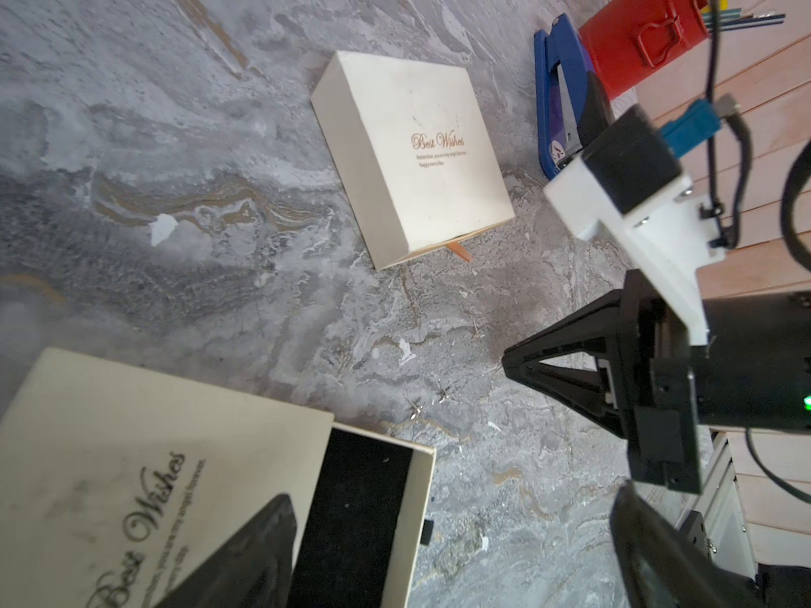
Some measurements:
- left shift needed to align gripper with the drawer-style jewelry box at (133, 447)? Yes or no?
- Yes
